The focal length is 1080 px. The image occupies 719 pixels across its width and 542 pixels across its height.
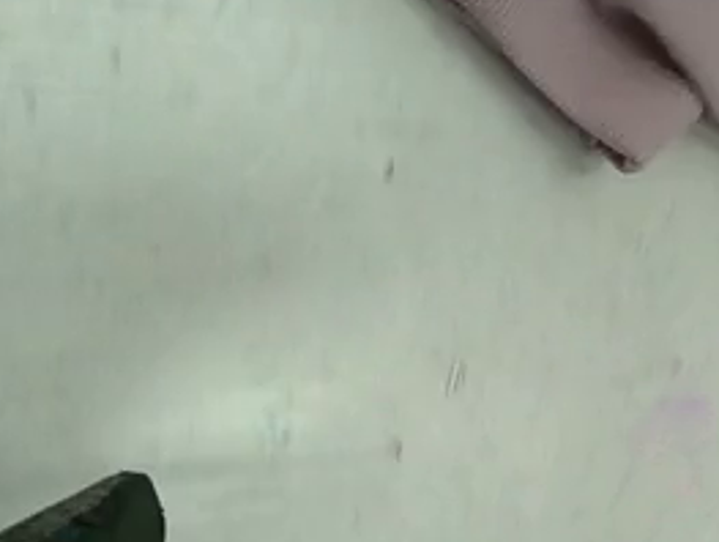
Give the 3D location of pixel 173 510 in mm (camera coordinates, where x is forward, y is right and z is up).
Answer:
(195, -33, -43)

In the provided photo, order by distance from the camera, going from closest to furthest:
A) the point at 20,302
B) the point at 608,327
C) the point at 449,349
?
the point at 20,302, the point at 449,349, the point at 608,327

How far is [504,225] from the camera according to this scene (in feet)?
0.737

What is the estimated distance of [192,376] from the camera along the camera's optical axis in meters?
0.194

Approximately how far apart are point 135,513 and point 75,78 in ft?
0.237

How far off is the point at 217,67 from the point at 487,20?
57mm

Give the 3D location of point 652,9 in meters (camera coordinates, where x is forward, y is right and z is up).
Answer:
(0.236, 0.064, 0.057)

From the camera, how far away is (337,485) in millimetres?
212

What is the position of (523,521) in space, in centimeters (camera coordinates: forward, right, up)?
(23.8, 3.7, -5.7)

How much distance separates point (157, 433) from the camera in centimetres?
19.2

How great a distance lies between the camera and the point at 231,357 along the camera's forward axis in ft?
0.648

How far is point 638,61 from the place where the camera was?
9.28 inches

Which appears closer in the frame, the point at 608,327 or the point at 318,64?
the point at 318,64

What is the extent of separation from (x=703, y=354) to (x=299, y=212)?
0.389ft

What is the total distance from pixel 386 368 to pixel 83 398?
0.196ft

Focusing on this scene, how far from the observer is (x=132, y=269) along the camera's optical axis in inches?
7.35

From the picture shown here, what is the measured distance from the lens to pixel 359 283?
0.209 meters

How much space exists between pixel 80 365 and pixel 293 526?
2.09 inches

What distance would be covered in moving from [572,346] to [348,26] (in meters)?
0.087

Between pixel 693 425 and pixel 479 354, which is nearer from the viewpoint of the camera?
pixel 479 354

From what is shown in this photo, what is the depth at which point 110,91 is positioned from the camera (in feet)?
0.596

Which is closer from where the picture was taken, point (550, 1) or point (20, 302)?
point (20, 302)

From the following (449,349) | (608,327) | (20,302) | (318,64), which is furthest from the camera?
(608,327)
